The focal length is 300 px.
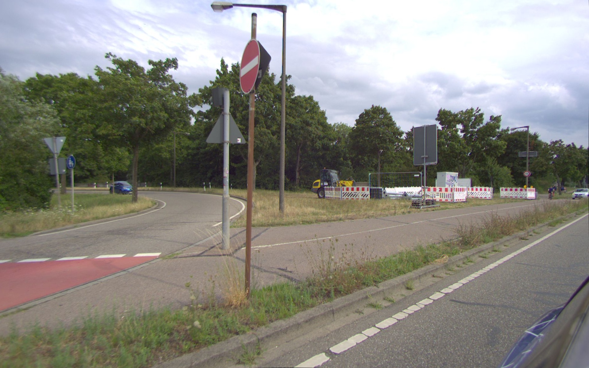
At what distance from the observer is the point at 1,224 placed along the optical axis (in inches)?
379

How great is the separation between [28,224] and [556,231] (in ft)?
56.2

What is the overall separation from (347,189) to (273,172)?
2655cm

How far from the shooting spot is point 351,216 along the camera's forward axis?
36.7 feet

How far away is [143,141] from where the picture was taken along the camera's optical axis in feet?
70.5

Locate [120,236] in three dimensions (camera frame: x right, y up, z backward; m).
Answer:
(-4.62, -1.46, -8.29)

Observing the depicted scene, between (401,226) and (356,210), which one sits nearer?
(401,226)

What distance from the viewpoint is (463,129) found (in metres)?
43.1

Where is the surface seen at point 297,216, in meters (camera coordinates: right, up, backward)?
(0.24, -1.26, -10.95)

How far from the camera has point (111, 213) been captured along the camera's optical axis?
14.1 meters

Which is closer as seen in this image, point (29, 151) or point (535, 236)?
point (535, 236)

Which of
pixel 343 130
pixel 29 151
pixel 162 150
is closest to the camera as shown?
pixel 29 151

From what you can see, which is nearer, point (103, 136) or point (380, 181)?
point (103, 136)

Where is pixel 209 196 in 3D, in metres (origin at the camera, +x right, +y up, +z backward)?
(-7.55, -1.39, -28.26)

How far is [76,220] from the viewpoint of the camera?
1178cm

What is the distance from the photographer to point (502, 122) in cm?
3824

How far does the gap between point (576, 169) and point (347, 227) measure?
70.3 m

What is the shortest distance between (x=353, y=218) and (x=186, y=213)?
8.11 metres

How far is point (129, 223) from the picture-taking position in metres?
11.1

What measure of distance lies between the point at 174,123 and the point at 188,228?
586 inches

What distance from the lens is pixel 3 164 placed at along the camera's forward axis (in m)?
15.4

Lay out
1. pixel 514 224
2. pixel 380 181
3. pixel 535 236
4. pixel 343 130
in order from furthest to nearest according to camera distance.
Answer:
pixel 343 130 > pixel 380 181 > pixel 514 224 > pixel 535 236

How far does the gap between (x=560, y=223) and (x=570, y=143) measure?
4850 centimetres
